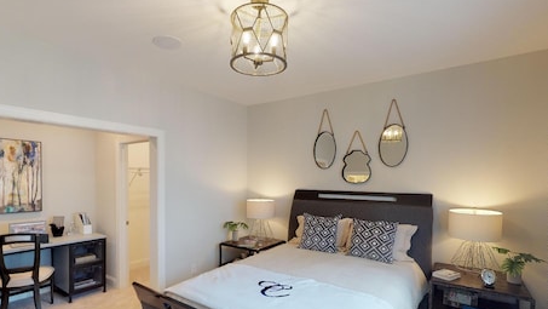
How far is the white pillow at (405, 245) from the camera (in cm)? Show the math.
Edge pixels: (407, 224), (401, 261)
Real span ≈ 38.2 cm
Span in the image = √((407 - 401)² + (261 - 224)²) = 37 px
Focal length ≈ 300 px
Distance = focal length · real span / span in the image = 300 · 38.2 / 37 = 309.7 cm
